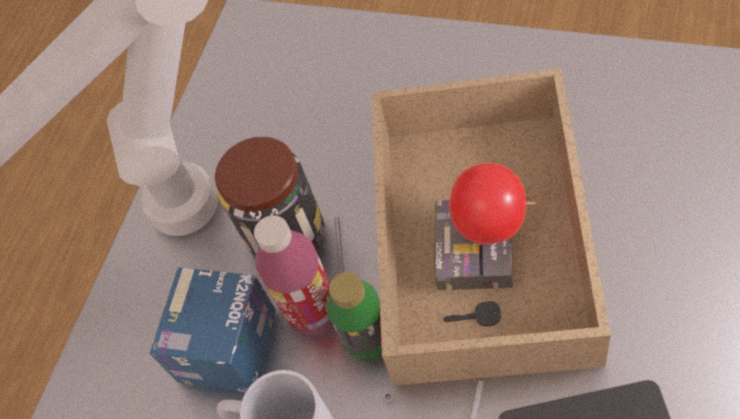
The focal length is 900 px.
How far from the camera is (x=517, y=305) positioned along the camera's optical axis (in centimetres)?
88.4

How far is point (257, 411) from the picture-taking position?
0.80m

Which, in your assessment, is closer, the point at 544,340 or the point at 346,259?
the point at 544,340

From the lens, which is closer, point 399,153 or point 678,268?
point 678,268

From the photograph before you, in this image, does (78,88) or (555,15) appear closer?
(78,88)

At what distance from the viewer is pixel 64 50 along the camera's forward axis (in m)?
0.78

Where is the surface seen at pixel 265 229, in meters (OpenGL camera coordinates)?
(-0.091, -0.017, -0.783)

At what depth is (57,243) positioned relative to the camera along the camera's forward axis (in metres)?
1.91

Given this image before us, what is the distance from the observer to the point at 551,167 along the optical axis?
959mm

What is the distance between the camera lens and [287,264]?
0.80 metres

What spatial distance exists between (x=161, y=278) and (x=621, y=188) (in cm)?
49.7

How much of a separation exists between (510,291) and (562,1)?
4.240 ft

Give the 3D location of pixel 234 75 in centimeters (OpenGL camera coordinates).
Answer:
(-16.7, 16.4, -110.3)

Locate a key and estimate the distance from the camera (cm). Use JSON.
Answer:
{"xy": [480, 314], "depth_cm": 88.1}

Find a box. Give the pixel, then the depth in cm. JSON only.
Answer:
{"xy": [214, 329], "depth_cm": 83.8}

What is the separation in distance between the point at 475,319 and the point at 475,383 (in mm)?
64

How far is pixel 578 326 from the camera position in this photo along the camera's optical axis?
863mm

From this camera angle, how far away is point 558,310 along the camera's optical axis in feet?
2.87

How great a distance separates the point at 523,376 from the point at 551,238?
0.491 feet
